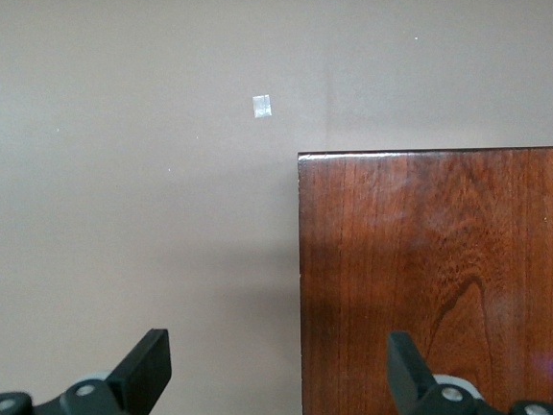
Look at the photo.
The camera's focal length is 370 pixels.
| extra camera distance point (22, 332) compared to point (397, 67) | 8.8 centimetres |
| depth reading for point (491, 32) | 49.8 centimetres |
| sensor-to-point (292, 199) distance | 54.3 centimetres |
| distant one of point (242, 245), point (329, 393) | point (242, 245) |
| depth reading for point (401, 124) | 52.1 centimetres |
| real distance point (242, 245) to point (397, 67) | 33.3 centimetres |
